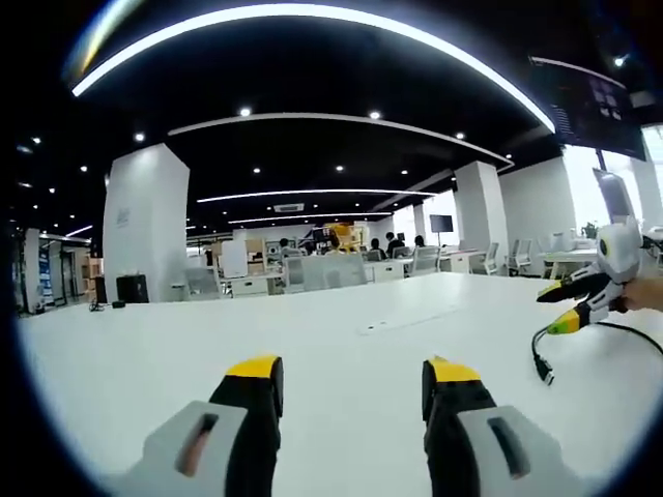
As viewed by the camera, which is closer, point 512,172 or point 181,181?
point 181,181

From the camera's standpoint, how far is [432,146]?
361.0 centimetres

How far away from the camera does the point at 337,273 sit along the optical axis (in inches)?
61.53

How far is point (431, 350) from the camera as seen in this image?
313mm

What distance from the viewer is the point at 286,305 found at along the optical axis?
74.9 cm

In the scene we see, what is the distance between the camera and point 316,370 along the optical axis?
0.29 metres

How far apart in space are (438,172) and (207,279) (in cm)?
519.1

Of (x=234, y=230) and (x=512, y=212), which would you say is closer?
(x=512, y=212)

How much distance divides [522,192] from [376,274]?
4444 mm

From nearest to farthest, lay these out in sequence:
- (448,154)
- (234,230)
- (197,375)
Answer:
(197,375) → (448,154) → (234,230)

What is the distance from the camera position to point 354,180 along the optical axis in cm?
519.6

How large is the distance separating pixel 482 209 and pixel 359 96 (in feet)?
10.20

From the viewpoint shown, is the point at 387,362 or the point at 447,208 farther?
the point at 447,208

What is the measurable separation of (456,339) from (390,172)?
5.01 metres

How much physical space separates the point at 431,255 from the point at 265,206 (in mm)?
4088

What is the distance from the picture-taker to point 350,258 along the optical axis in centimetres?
161.0

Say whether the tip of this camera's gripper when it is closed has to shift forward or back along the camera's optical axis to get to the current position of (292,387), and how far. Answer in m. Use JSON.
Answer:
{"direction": "forward", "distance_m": 0.118}

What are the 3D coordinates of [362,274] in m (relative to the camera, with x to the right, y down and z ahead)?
(0.100, 0.144, 1.610)

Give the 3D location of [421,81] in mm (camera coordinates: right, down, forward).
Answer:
(883, -2117, 1930)

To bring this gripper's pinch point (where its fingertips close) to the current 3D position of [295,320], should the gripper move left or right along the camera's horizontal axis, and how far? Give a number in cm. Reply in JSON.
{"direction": "left", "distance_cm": 13.8}

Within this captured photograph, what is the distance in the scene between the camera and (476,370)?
225 mm

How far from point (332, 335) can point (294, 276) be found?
1.85 meters

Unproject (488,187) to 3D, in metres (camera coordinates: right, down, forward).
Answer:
(2.870, -1.383, 3.682)

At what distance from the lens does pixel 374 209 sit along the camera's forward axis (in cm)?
557.4

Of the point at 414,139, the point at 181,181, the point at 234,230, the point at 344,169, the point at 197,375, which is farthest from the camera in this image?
the point at 234,230

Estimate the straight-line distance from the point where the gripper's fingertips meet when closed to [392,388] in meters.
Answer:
0.16

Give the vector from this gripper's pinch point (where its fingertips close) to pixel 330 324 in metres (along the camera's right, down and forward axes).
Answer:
(-0.040, 0.117, 0.387)
